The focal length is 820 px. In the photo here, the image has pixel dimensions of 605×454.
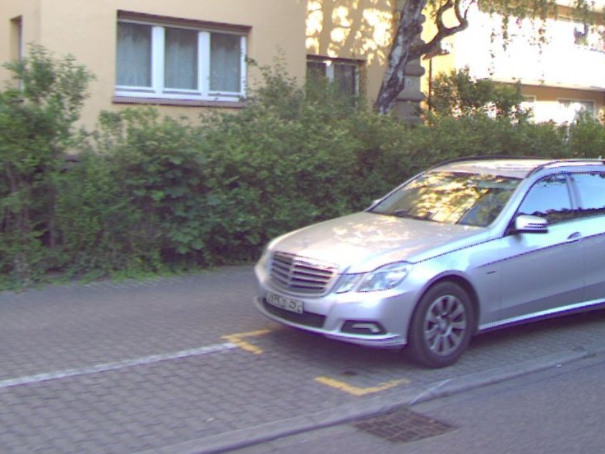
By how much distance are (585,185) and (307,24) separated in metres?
9.74

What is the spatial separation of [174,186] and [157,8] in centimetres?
397

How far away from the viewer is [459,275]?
6570 mm

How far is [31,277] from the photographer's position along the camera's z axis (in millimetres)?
8960

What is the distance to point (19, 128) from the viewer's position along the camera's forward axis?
382 inches

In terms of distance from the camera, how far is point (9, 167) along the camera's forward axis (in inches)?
354

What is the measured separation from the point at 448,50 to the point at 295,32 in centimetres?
1150

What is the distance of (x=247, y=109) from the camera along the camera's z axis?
1105 centimetres

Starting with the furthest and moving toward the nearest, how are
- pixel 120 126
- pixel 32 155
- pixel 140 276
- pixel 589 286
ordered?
pixel 120 126
pixel 140 276
pixel 32 155
pixel 589 286

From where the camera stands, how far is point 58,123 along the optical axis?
31.2ft

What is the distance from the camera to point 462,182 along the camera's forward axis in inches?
306

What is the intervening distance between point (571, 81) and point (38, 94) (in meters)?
22.2

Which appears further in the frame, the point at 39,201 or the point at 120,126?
the point at 120,126

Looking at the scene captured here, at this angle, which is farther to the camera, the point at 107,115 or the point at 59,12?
the point at 59,12

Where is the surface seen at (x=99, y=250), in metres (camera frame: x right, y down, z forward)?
(-2.39, 0.26, 9.57)

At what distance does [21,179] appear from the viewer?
32.6 ft

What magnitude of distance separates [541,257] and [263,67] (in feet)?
26.1

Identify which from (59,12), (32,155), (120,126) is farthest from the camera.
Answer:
(59,12)

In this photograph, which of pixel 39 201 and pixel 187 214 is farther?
pixel 187 214

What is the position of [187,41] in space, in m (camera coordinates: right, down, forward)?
(-1.94, -2.99, 13.41)

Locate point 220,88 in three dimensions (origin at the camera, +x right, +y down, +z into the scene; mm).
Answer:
(-1372, -2242, 13497)

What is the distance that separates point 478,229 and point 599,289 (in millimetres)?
1602

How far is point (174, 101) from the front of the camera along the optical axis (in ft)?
41.8
